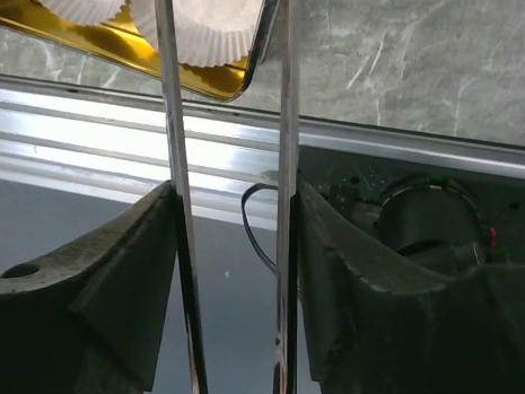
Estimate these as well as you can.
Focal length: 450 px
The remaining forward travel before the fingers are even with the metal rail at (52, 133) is 145 millimetres.
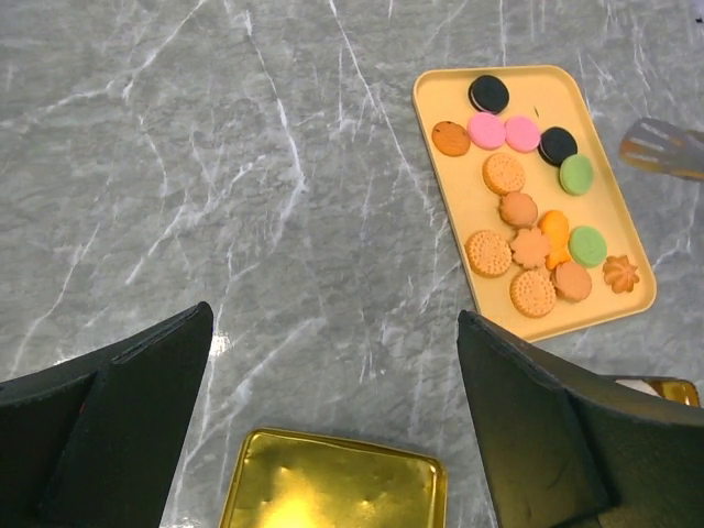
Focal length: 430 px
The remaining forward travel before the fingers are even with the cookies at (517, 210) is 247 millimetres.
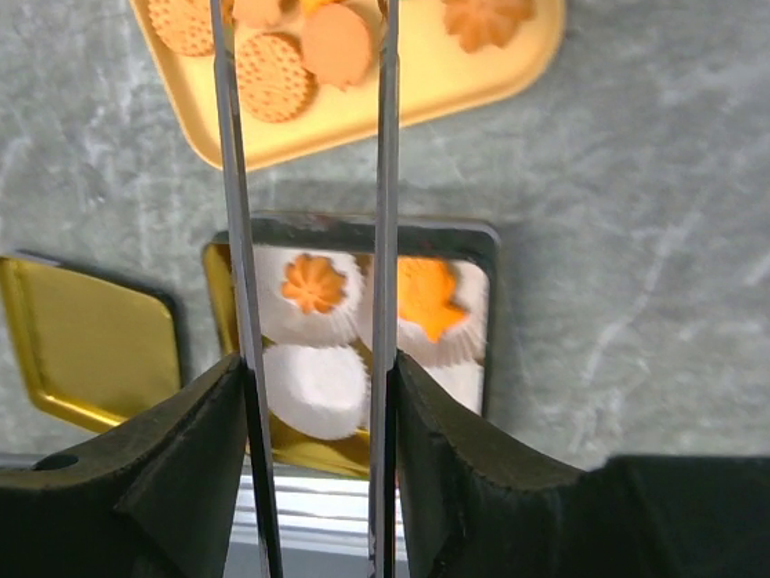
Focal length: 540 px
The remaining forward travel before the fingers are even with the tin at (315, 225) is 160 millimetres.
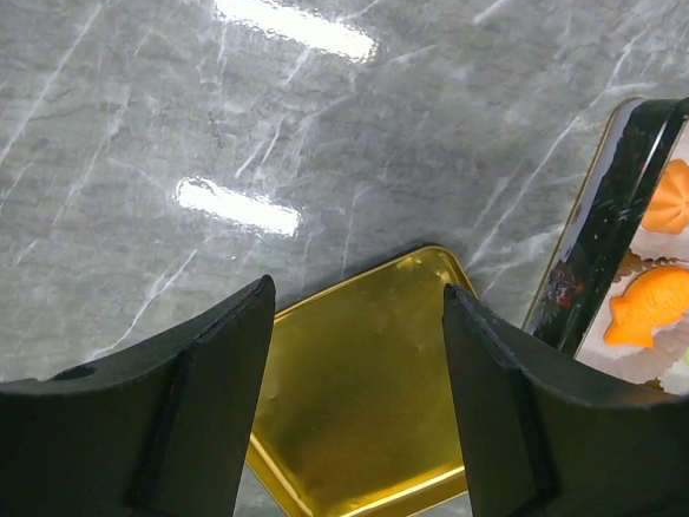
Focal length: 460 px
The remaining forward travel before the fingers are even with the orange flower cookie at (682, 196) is 102 millimetres.
